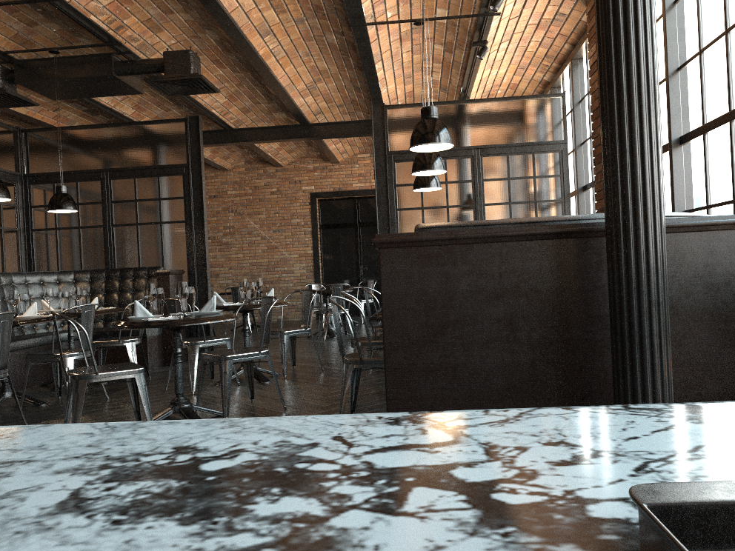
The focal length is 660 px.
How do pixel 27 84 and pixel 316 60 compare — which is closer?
pixel 27 84

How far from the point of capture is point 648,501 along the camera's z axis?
0.73ft

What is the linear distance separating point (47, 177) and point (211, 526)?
364 inches

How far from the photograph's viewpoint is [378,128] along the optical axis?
8.20 m

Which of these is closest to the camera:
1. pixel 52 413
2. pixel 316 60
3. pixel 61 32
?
pixel 52 413

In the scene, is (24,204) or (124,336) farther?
(24,204)

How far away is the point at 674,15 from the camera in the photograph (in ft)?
16.2

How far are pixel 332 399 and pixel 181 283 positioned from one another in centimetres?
156

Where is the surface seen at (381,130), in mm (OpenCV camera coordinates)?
(171, -1807, 8199)

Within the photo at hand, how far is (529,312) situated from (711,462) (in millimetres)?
2362

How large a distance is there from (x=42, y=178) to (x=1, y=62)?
1.80 metres

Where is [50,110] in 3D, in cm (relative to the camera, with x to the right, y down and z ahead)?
(-466, -243, 970)

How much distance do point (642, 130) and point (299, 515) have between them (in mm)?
2310

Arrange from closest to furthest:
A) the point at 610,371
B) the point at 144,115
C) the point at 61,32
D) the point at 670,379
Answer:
the point at 670,379
the point at 610,371
the point at 61,32
the point at 144,115

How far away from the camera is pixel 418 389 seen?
105 inches

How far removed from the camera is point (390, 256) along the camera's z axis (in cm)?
267

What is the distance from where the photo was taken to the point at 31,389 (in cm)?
656

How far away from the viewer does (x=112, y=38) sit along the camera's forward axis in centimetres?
661

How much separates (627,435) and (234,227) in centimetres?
1498

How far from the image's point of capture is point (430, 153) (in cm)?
523

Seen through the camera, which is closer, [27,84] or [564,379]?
[564,379]

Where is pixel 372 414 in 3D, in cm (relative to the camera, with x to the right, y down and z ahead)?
(0, 10, 47)

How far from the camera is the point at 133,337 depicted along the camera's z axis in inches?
265
